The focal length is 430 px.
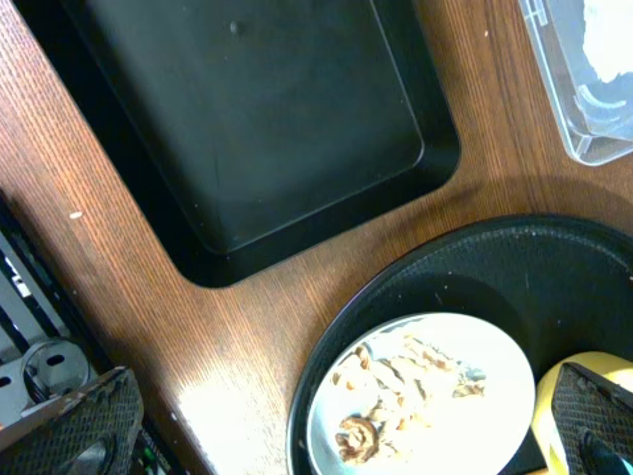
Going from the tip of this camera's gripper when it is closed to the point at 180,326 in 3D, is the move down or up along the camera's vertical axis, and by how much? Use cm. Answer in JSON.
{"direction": "down", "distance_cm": 3.0}

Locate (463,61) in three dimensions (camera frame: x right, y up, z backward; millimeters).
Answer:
(100, 120, -283)

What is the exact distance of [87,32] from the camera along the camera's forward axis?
0.260 metres

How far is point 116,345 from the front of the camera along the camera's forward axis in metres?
0.313

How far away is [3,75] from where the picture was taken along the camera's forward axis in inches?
10.34

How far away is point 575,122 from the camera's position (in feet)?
0.964

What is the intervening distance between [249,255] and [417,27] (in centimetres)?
17.9

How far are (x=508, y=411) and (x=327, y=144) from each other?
0.263 m

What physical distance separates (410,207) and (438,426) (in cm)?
18.6

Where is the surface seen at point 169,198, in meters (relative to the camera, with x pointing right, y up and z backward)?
(-0.095, 0.025, -0.285)

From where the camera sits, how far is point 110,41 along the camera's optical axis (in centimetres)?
26.2

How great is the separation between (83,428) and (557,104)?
1.067ft

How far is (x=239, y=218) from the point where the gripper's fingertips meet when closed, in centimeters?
21.5

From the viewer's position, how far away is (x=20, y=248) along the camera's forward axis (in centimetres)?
27.7

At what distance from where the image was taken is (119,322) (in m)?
0.309

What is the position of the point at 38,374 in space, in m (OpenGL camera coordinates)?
(-0.176, -0.087, -0.285)

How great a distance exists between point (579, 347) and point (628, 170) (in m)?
0.153

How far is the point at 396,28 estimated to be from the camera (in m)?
0.267

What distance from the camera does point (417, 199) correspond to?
0.914 ft

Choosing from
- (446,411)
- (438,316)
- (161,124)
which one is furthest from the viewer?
(446,411)

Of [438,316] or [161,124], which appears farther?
[438,316]

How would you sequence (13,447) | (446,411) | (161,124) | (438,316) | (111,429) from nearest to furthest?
1. (13,447)
2. (111,429)
3. (161,124)
4. (438,316)
5. (446,411)

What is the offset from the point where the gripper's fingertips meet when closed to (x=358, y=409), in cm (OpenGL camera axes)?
(2.6, -10.2, -24.0)

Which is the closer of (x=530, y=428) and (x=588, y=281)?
(x=588, y=281)

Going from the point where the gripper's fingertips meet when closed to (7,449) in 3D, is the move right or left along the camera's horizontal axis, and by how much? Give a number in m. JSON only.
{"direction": "left", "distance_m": 0.051}

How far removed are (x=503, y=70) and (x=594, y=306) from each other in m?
0.210

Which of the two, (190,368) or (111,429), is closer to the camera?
(111,429)
